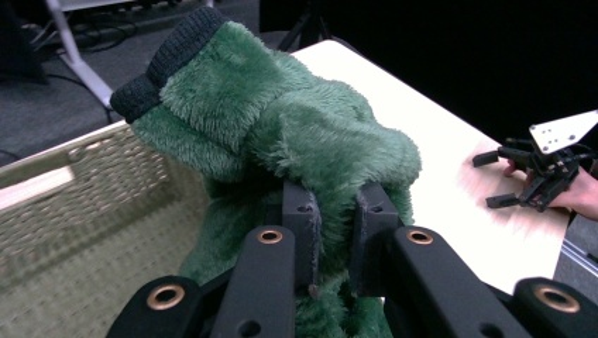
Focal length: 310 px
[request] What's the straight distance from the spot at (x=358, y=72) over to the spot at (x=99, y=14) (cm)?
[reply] 178.3 cm
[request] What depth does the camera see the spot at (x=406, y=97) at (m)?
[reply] 0.644 m
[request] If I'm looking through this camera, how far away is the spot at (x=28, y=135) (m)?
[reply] 1.166 m
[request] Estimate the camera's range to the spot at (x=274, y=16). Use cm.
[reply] 162.3 cm
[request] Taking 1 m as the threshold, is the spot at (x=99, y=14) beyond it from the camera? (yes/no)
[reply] Yes
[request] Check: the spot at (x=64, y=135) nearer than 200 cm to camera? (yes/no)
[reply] Yes
